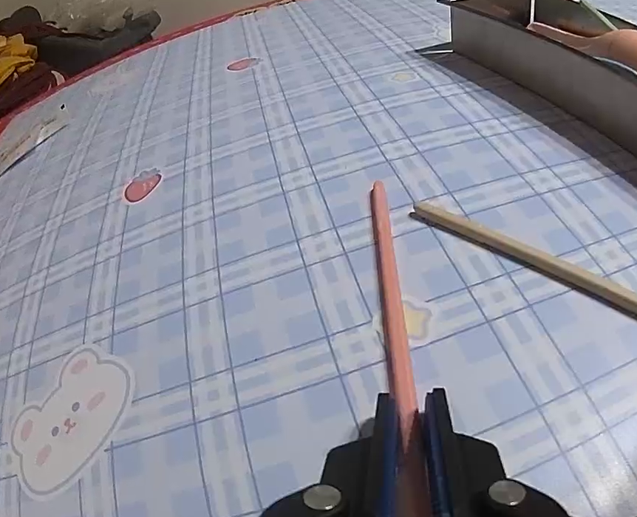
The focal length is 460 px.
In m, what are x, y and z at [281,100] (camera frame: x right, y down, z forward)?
(-0.027, -0.102, 0.285)

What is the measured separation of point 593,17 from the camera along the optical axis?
0.248 meters

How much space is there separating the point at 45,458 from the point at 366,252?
15.3 centimetres

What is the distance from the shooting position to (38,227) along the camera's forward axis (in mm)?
256

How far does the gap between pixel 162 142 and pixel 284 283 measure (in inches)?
6.62

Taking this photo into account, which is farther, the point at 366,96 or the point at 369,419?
the point at 366,96

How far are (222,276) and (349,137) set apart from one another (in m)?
0.104

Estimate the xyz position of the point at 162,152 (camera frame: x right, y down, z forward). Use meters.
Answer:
(-0.101, -0.068, 0.275)

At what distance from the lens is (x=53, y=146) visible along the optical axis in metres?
0.348

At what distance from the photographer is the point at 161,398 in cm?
14.9

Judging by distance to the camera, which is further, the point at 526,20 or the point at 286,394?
the point at 526,20

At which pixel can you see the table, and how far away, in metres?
(201, 239), 0.203 metres

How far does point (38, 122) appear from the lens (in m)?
0.417

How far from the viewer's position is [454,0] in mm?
277

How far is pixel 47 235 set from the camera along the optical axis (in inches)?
9.67

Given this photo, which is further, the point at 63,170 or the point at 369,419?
the point at 63,170

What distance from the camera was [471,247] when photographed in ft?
0.546
